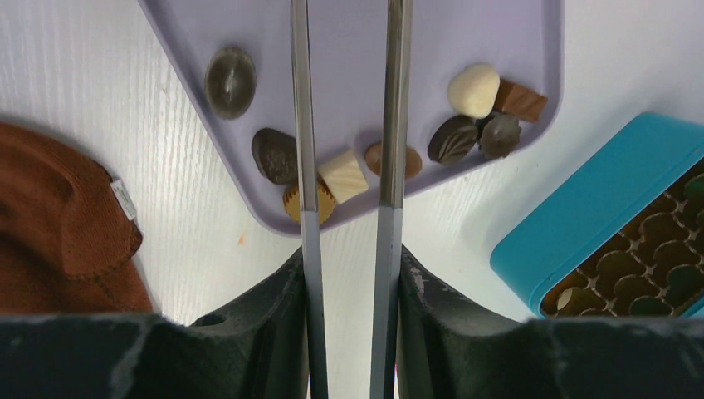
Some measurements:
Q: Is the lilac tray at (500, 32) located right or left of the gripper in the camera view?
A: Right
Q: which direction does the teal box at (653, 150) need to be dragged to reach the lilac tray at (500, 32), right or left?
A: Left
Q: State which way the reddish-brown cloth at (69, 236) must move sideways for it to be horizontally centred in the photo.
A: Right
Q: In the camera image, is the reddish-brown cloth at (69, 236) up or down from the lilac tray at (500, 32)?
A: Down
